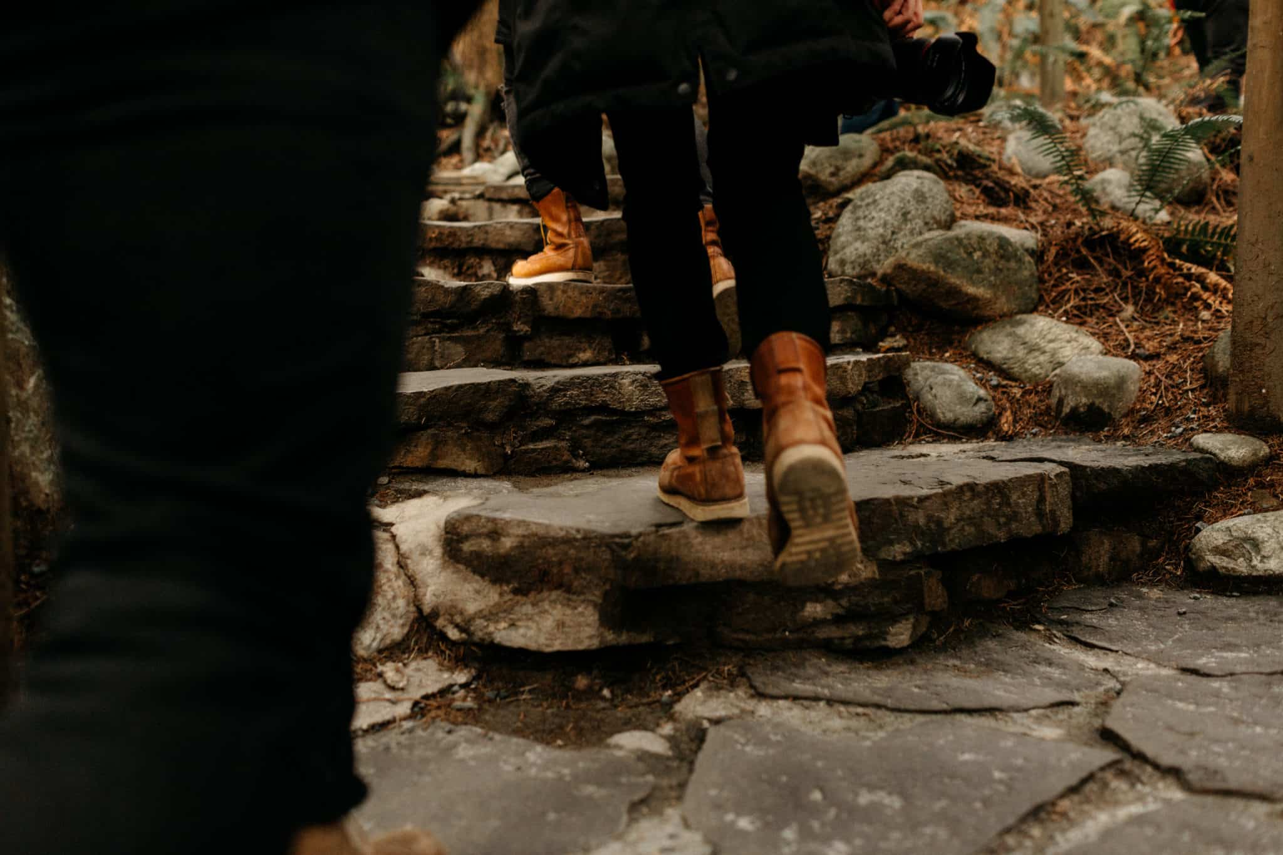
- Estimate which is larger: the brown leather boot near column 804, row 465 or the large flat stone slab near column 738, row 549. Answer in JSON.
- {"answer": "large flat stone slab"}
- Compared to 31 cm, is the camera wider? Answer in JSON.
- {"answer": false}
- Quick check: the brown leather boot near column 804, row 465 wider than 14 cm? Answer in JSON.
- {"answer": false}
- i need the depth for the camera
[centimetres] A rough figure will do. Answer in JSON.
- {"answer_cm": 157}
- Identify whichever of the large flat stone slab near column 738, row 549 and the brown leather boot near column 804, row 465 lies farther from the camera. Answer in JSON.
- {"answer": "large flat stone slab"}
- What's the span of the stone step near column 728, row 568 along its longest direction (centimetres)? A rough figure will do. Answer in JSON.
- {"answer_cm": 127}
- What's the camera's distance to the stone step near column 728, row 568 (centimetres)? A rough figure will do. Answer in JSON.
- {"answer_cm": 176}
